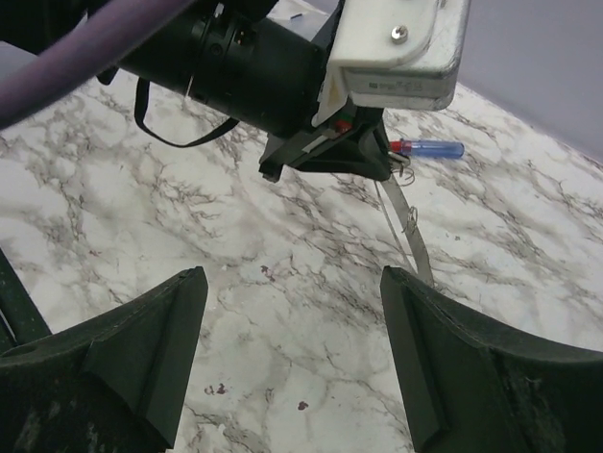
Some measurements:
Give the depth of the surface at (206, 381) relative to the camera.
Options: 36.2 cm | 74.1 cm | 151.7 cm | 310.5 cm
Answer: 36.2 cm
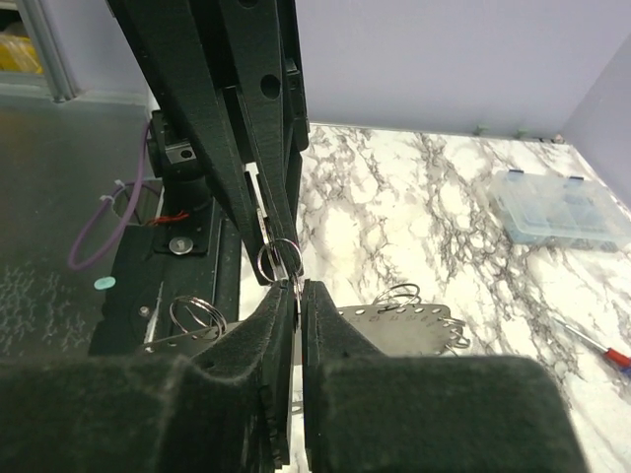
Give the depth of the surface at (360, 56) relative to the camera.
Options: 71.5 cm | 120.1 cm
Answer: 71.5 cm
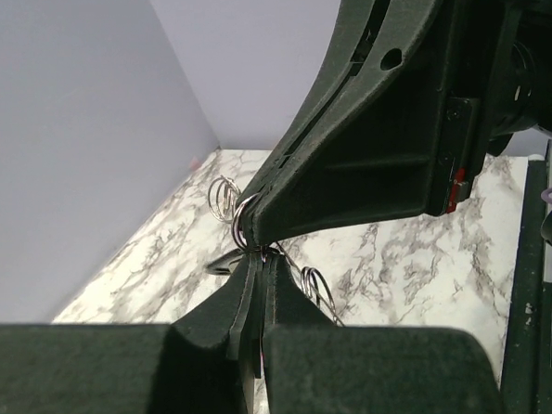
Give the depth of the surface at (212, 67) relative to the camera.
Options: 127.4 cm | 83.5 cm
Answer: 83.5 cm
